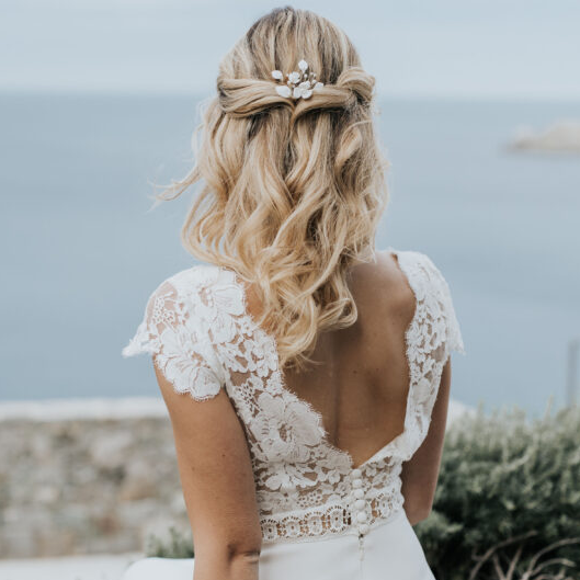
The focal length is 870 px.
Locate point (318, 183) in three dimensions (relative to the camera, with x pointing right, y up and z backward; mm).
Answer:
(43, 161, -1325)

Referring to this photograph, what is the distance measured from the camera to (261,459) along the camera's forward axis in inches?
55.9

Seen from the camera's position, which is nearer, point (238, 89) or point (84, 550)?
point (238, 89)

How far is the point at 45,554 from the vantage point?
8251 millimetres

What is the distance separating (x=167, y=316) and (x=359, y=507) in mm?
474

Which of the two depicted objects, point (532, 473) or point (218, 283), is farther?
point (532, 473)

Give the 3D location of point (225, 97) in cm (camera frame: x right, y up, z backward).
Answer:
(-10, 30, -137)

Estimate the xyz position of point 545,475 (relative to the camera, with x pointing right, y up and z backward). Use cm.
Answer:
(81, -59, -276)

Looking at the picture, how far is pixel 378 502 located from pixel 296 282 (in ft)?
1.47

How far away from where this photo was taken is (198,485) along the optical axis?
52.8 inches

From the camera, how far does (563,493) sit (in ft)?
8.96

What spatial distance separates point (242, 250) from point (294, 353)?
182mm

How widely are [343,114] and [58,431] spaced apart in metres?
8.19

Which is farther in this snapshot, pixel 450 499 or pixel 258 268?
pixel 450 499

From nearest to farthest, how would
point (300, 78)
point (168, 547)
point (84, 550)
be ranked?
point (300, 78) → point (168, 547) → point (84, 550)

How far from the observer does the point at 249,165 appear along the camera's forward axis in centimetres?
133

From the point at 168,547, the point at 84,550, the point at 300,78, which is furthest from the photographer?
the point at 84,550

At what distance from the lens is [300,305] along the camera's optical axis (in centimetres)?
133

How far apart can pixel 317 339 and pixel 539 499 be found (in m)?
1.62

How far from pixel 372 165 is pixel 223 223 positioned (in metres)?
0.26

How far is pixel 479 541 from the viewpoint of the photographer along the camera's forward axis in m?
2.71

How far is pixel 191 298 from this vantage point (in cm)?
135

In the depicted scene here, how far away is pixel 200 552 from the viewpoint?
1.36 metres
